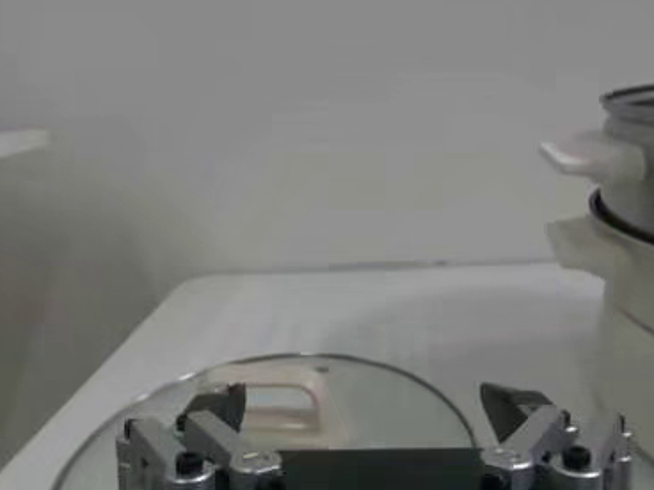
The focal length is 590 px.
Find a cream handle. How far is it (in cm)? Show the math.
Location: (587, 155)
Opposite edges: (544, 158), (644, 158)
Size in pixels = 644 - 544 = 100 px
Actual size ~ 5.5 cm
Distance = focal length * actual size / size in pixels = 590 * 5.5 / 100 = 32.5 cm
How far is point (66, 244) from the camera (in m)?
0.786
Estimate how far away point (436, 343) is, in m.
0.545
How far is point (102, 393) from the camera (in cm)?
50.5
